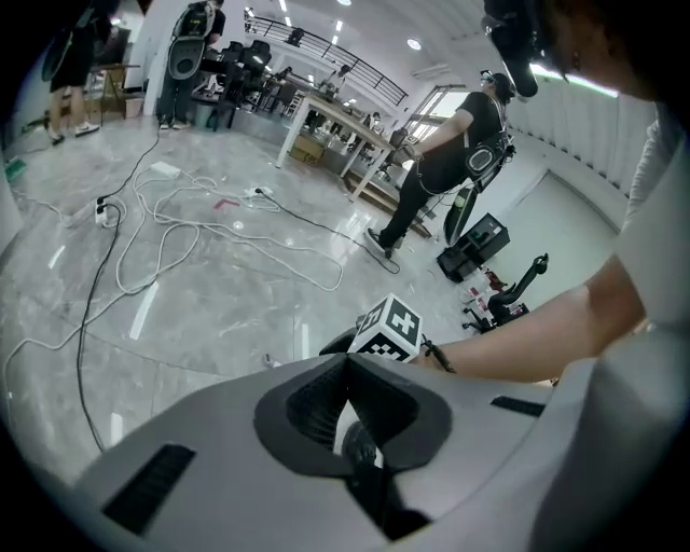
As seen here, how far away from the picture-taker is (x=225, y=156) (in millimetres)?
1042

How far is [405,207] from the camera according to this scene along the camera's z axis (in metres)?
1.154

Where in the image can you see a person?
(431, 174)

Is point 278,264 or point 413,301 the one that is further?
point 413,301

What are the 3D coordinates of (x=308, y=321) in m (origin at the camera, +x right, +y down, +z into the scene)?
(-0.139, 0.192, 0.626)

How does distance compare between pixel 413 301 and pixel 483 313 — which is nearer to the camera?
pixel 413 301

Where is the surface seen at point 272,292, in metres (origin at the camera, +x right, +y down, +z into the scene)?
(-0.284, 0.076, 0.614)

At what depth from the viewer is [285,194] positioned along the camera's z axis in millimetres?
1139

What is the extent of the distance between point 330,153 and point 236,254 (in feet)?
7.493

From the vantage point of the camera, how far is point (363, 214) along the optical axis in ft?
5.892

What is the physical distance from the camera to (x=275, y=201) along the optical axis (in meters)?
1.017

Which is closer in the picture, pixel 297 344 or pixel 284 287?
pixel 297 344

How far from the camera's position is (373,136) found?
4.218 ft

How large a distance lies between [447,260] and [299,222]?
2281mm

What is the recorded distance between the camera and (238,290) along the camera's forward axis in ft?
1.767

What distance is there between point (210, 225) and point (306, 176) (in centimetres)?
134.9

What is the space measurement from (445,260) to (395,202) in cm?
125.5

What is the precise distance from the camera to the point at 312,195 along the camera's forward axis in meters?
1.374
